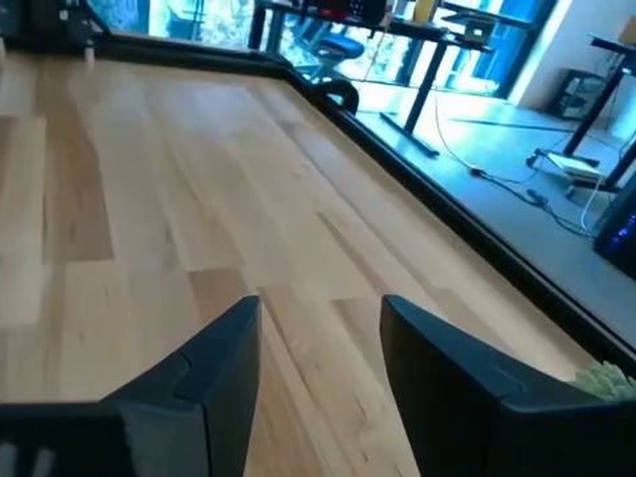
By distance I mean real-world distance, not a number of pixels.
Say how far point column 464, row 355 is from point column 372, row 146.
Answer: 19.8 inches
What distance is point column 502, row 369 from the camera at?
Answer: 2.8 inches
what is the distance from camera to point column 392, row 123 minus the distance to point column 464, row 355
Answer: 135.0 inches
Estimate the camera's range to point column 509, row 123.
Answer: 178.8 inches
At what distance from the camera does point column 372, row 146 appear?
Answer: 21.9 inches
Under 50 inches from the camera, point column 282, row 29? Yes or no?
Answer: no
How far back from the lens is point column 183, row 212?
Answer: 13.4 inches
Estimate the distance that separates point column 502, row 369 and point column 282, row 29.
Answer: 139.2 inches
